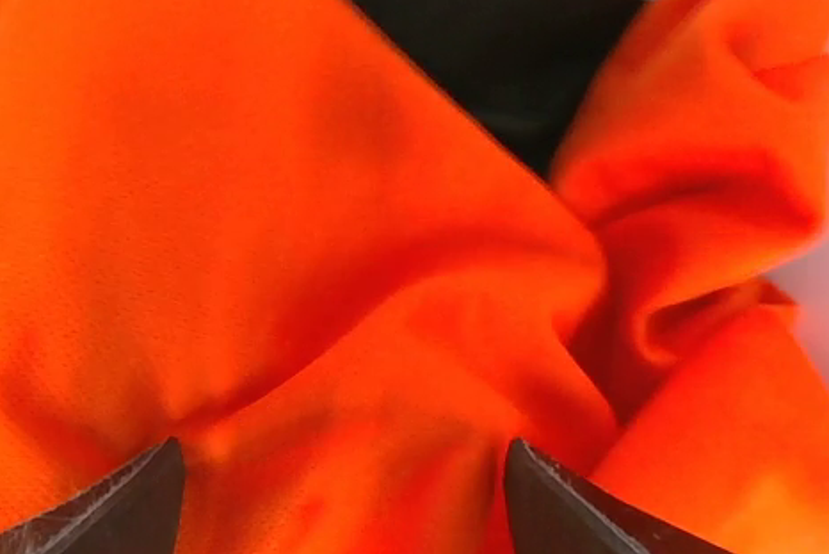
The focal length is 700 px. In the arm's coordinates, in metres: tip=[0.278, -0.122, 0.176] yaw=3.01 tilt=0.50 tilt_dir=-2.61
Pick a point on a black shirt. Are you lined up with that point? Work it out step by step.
Black shirt: at (479, 6)
Where the gripper would land: (326, 439)
Error right in the picture ≈ 0.075 m
Error up in the picture ≈ 0.079 m
Picture right, in the arm's axes = (cos(yaw), sin(yaw)) = (cos(3.01), sin(3.01)) = (-0.991, 0.131)
Picture up, in the arm's axes = (-sin(yaw), cos(yaw)) = (-0.131, -0.991)
Move = error right × picture right + error up × picture up = 0.075 × (-0.991, 0.131) + 0.079 × (-0.131, -0.991) = (-0.085, -0.068) m
Target = tip + move = (0.278, -0.122) + (-0.085, -0.068) = (0.193, -0.190) m
Length of the move = √((-0.085)² + (-0.068)²) = 0.109 m
Lined up (within 0.02 m)? 0.109 ≥ 0.02, so no
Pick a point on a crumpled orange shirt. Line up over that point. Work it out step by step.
Crumpled orange shirt: at (228, 293)
Where the gripper would land: (326, 439)
Error right in the picture ≈ -0.013 m
Error up in the picture ≈ 0.030 m
Picture right, in the arm's axes = (cos(yaw), sin(yaw)) = (cos(3.01), sin(3.01)) = (-0.991, 0.131)
Picture up, in the arm's axes = (-sin(yaw), cos(yaw)) = (-0.131, -0.991)
Move = error right × picture right + error up × picture up = -0.013 × (-0.991, 0.131) + 0.030 × (-0.131, -0.991) = (0.009, -0.031) m
Target = tip + move = (0.278, -0.122) + (0.009, -0.031) = (0.287, -0.153) m
Length of the move = √(0.009² + (-0.031)²) = 0.032 m
Lined up before moving (within 0.02 m)? 0.032 ≥ 0.02, so no
